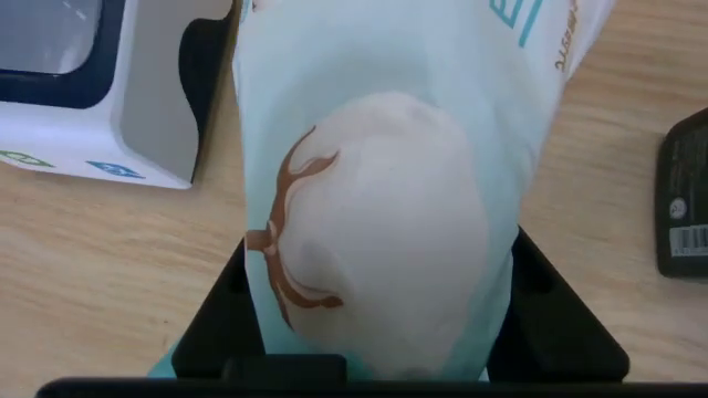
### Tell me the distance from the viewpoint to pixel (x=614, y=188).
about 163 mm

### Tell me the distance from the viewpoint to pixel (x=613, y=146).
about 166 mm

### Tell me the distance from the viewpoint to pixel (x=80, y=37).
about 132 mm

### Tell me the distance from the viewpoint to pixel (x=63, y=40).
about 134 mm

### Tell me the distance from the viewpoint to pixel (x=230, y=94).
about 189 mm

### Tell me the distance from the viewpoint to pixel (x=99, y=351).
about 173 mm

